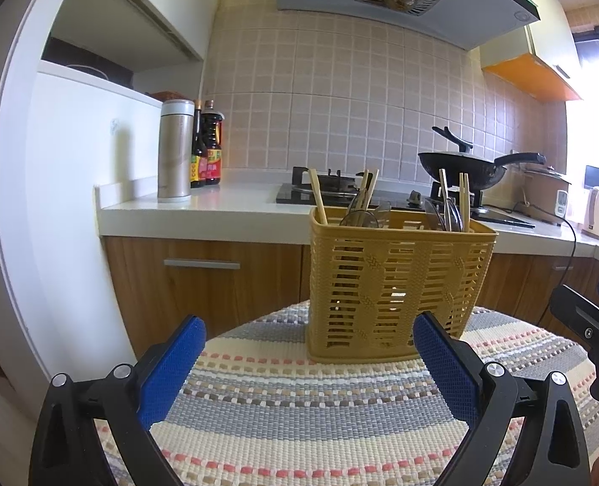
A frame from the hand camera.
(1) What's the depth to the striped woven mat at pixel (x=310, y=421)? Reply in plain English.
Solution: 17.7 centimeters from the camera.
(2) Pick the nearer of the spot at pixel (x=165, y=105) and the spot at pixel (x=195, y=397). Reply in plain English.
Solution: Going with the spot at pixel (x=195, y=397).
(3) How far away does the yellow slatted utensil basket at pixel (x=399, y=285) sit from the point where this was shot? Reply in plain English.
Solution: 21.3 centimeters or so.
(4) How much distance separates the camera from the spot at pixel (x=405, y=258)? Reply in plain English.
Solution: 20.3 centimeters, roughly.
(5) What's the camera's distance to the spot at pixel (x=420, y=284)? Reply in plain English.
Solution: About 21.3 centimeters from the camera.
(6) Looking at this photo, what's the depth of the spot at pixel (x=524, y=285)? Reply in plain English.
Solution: Close to 48.8 centimeters.
